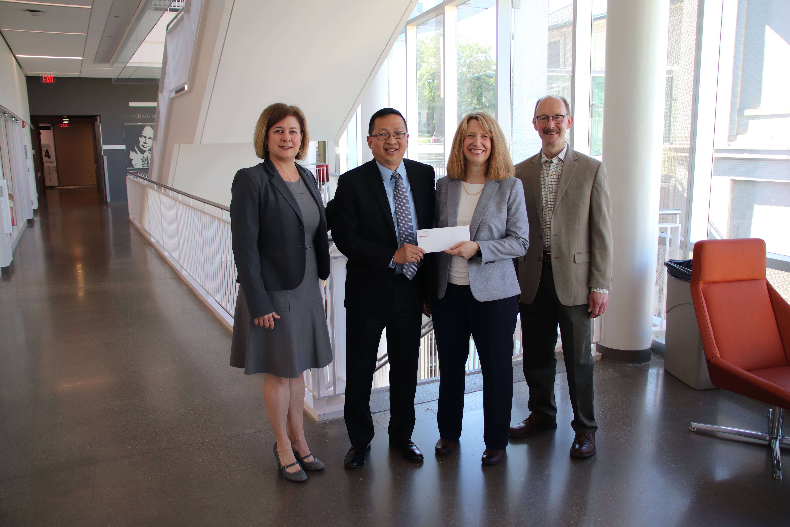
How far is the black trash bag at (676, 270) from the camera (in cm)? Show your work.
Endpoints: (663, 264), (692, 264)
Actual size ≈ 20.1 cm
Apparent size = 692 − 663 = 29 px
Focal length ≈ 560 px
Depth = focal length × actual size ÷ apparent size = 560 × 20.1 ÷ 29 = 388.1 cm
